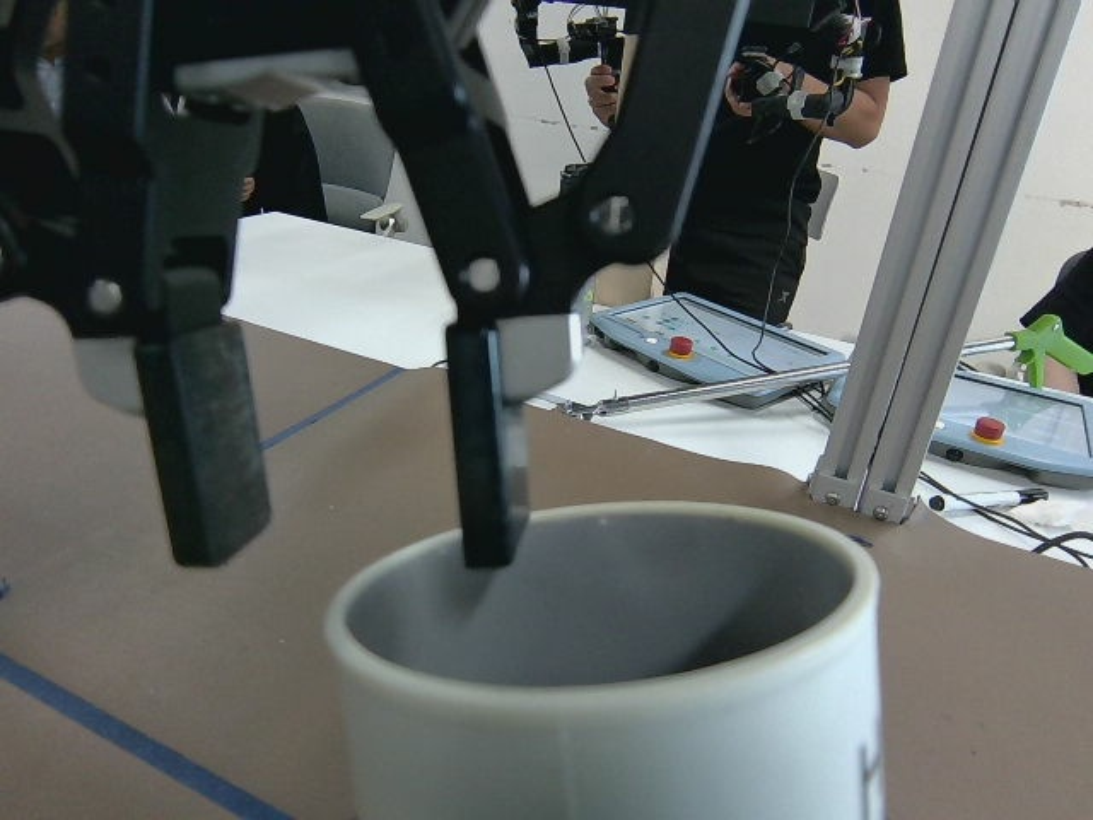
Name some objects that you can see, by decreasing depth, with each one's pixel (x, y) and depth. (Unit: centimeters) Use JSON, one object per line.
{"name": "green clamp", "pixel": [1046, 337], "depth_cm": 101.8}
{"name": "blue gray control box", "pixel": [683, 337], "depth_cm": 101.2}
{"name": "silver metal rod", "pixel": [617, 405], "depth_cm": 88.7}
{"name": "blue gray control box", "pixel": [989, 421], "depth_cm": 86.5}
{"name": "aluminum extrusion post", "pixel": [996, 69], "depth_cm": 43.0}
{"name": "white cup", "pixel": [653, 660], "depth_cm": 15.9}

